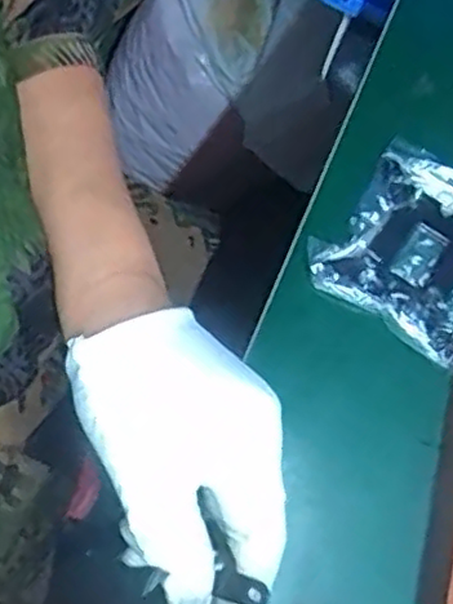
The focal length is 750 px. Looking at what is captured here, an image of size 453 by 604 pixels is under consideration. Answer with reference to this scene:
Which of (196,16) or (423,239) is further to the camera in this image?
(196,16)

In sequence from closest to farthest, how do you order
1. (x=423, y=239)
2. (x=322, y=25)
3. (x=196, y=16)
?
1. (x=423, y=239)
2. (x=322, y=25)
3. (x=196, y=16)

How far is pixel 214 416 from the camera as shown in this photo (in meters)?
0.30

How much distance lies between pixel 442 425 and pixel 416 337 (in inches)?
1.88

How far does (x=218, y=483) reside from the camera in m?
0.29

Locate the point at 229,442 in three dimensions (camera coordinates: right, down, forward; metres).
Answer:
(0.000, 0.055, 0.296)

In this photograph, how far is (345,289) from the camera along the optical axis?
418 millimetres

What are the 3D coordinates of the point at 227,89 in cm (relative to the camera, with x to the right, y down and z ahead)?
(0.0, -27.3, 96.1)

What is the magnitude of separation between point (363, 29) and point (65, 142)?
324 millimetres

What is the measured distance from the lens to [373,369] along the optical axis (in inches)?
16.27

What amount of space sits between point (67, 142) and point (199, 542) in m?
0.19

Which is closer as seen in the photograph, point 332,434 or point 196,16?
point 332,434

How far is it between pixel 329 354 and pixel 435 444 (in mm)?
71

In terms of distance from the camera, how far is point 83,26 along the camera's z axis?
15.62 inches

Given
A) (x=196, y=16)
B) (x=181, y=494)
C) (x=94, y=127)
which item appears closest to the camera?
(x=181, y=494)

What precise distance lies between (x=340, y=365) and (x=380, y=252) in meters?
0.07

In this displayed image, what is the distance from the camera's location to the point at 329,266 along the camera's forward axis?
418mm

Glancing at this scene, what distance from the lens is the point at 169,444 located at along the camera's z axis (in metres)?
0.29

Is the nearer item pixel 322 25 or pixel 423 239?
pixel 423 239

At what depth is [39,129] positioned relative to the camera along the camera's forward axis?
0.35m

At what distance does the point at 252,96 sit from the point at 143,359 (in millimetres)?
697

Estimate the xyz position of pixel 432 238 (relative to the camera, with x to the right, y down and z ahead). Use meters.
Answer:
(0.116, -0.036, 0.436)

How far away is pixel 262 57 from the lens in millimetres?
919
